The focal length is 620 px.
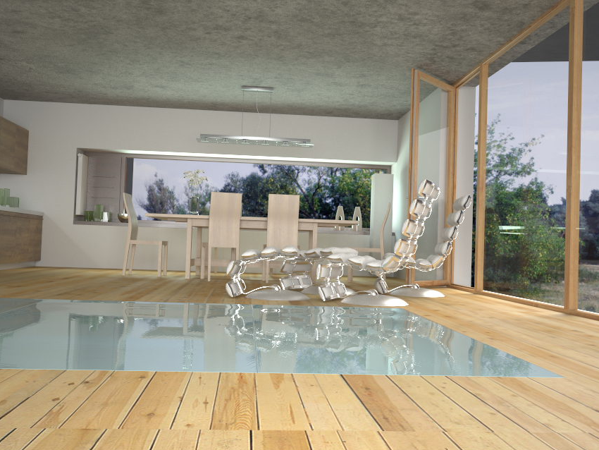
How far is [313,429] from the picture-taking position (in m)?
1.51

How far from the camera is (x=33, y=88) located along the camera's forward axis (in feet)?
28.0

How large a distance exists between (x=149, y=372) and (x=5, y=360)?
0.56 metres

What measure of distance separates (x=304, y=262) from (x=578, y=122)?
2759 mm

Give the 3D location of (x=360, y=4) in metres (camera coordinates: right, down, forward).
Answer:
(0.50, -1.82, 5.16)

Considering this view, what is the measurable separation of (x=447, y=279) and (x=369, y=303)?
2897mm

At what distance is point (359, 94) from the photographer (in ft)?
27.0

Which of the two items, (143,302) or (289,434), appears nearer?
(289,434)

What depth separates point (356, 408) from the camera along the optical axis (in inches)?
68.0

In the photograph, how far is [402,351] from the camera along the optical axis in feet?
8.85

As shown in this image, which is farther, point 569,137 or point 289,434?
point 569,137

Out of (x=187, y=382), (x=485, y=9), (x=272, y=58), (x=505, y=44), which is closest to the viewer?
(x=187, y=382)

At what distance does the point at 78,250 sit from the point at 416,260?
5.43 metres

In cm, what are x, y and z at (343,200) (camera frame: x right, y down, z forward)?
(71, -39, 1009)

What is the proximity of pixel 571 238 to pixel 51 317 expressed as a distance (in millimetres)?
3637

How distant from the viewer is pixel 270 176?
10006 millimetres

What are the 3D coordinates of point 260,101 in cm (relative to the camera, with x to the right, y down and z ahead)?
(-55, -174, 880)

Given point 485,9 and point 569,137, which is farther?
point 485,9

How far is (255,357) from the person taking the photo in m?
2.43

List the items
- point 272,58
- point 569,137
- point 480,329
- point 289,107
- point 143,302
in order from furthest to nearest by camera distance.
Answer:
1. point 289,107
2. point 272,58
3. point 569,137
4. point 143,302
5. point 480,329

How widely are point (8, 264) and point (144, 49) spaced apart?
11.8 ft

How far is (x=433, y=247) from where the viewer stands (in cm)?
719

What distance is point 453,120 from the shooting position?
24.7 ft
